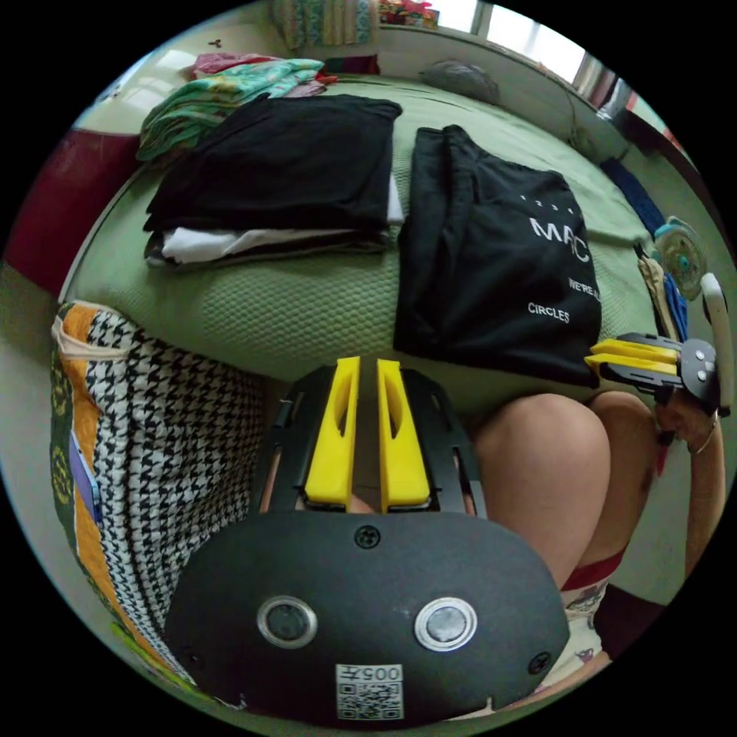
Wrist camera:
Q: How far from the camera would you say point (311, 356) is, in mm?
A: 272 mm
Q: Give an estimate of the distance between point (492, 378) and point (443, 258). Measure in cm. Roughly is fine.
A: 18 cm
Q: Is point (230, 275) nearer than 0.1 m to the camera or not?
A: nope
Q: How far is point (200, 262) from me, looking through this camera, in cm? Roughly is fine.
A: 22 cm
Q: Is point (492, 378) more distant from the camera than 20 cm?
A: yep
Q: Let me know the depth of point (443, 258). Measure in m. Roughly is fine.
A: 0.26 m
